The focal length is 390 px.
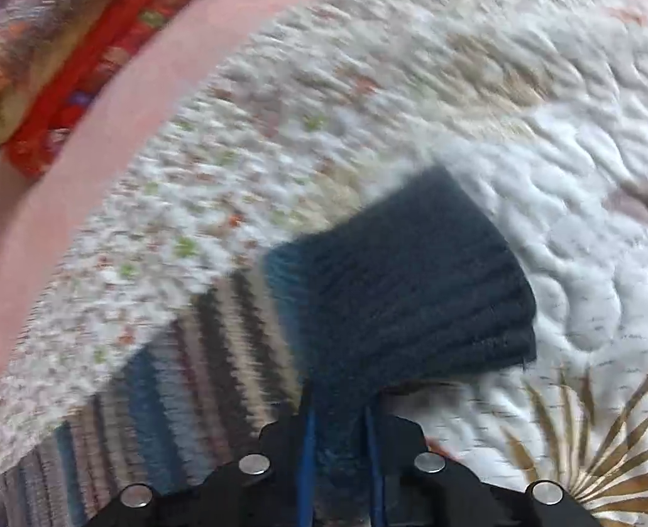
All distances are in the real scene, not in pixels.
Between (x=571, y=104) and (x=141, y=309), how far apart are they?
0.252 metres

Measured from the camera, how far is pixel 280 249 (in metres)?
0.171

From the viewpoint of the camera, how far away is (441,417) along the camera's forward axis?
12.4 cm

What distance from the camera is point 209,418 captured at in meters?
0.153

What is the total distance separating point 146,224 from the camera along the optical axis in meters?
0.234

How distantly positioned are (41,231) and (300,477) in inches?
16.95

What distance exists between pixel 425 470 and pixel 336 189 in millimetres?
133

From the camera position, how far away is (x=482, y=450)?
0.112 m

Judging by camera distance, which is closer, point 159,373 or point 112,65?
point 159,373

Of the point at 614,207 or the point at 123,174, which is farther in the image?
the point at 123,174

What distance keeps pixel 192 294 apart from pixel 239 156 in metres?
0.083

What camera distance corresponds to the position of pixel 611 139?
125mm

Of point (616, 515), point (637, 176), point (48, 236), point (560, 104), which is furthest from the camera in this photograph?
point (48, 236)

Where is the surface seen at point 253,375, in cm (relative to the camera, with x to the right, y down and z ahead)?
(-2.9, 4.5, 15.1)

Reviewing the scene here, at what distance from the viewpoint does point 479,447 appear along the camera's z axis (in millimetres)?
113

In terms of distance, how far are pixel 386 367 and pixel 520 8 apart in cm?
21.0

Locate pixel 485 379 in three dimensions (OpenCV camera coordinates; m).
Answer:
(0.056, 0.040, 0.121)

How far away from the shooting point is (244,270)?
0.178 meters

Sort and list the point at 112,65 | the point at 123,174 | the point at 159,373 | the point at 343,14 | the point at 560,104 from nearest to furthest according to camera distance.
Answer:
the point at 560,104 < the point at 159,373 < the point at 343,14 < the point at 123,174 < the point at 112,65

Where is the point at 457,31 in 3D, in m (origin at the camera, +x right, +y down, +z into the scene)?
(0.073, -0.131, 0.178)

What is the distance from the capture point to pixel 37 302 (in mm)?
298

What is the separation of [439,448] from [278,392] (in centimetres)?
6.4

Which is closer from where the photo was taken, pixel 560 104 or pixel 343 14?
pixel 560 104
